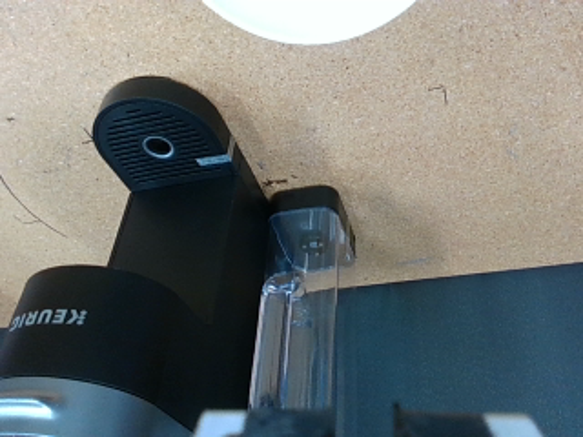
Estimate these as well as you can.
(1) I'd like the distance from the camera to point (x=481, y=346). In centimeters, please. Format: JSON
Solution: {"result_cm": 65.7}
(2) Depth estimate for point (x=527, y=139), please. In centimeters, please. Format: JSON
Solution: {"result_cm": 52.2}
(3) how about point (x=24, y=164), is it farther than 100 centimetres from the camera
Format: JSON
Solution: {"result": false}
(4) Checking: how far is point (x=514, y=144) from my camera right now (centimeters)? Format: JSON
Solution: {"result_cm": 52.8}
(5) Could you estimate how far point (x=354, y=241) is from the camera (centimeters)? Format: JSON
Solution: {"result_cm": 65.4}
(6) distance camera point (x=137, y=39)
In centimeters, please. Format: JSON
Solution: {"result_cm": 46.2}
